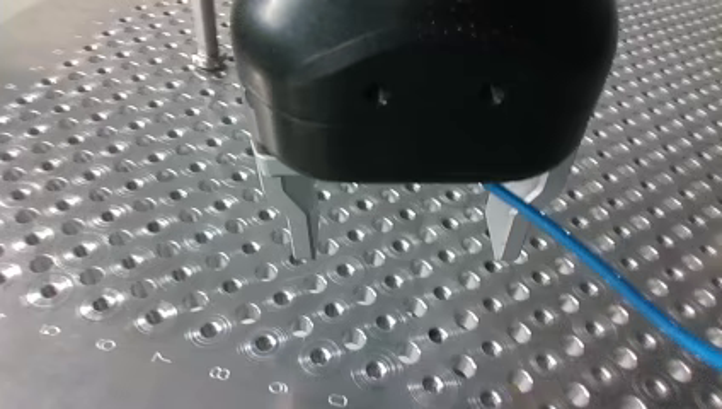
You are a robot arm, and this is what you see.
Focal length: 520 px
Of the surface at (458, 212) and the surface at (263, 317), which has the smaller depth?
The surface at (263, 317).
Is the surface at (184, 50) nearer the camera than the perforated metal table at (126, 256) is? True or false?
False.
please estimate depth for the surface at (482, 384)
181 mm.
